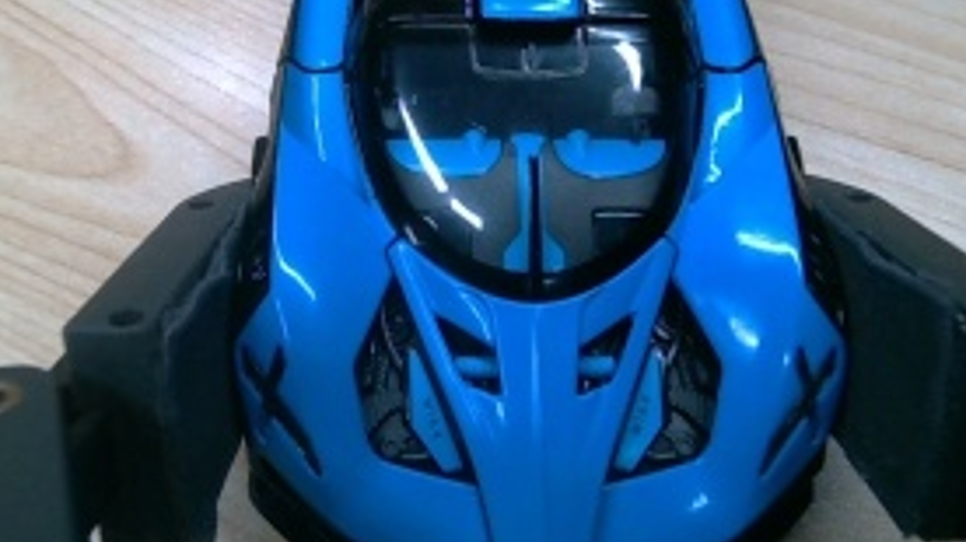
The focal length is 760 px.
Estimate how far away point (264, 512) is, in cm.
7.4
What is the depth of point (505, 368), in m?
0.07
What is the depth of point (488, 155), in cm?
7.9
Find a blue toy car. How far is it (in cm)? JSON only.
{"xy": [537, 347], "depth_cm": 7.0}
